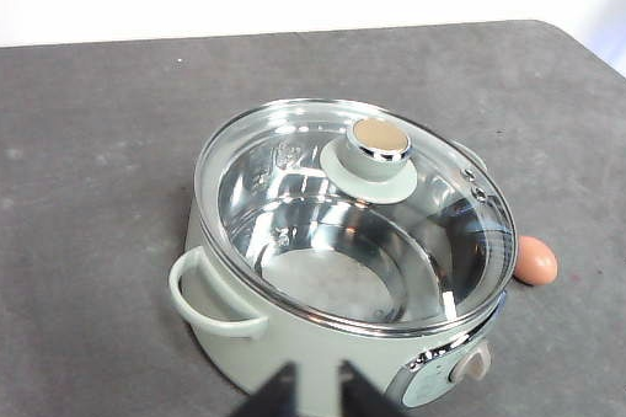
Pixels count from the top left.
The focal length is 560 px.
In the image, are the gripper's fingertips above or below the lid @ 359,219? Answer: below
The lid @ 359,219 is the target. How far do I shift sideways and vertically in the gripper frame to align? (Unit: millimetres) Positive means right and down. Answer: 39, 67
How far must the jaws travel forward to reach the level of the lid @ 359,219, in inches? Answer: 15.0
